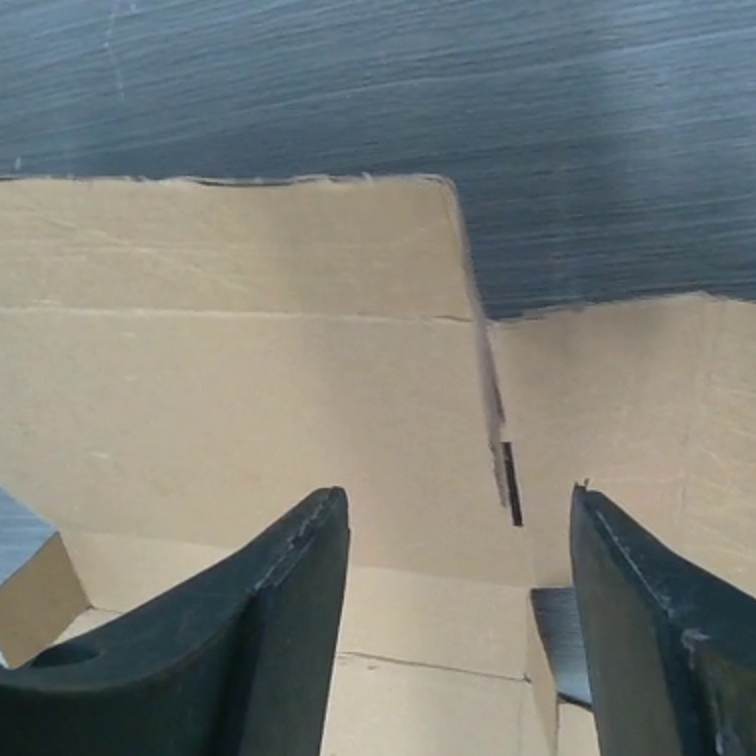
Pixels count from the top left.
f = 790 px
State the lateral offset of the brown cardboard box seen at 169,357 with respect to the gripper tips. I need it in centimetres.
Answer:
left by 9.5cm
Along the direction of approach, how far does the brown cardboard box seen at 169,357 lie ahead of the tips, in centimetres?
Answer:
9.6cm
